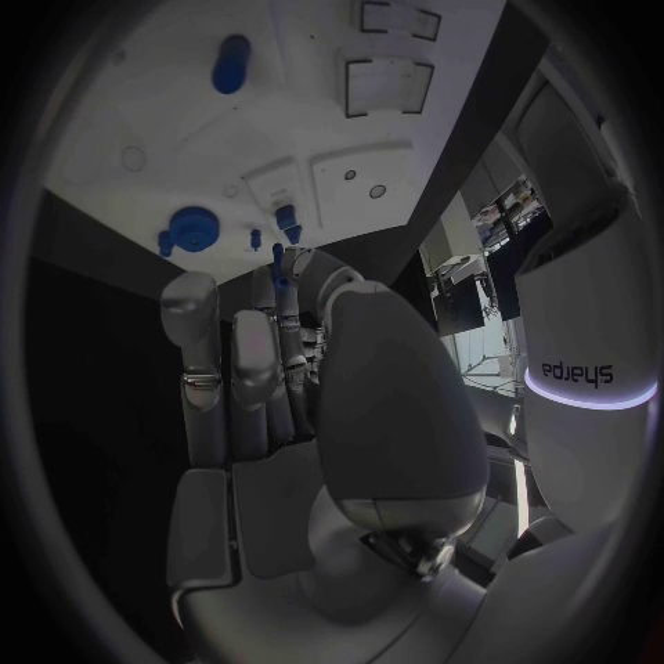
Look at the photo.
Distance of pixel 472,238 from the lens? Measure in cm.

124 cm

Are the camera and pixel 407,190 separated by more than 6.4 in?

yep

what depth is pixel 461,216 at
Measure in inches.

48 in

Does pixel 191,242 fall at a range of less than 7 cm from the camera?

nope

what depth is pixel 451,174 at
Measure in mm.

201 mm

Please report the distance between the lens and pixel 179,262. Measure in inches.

8 in

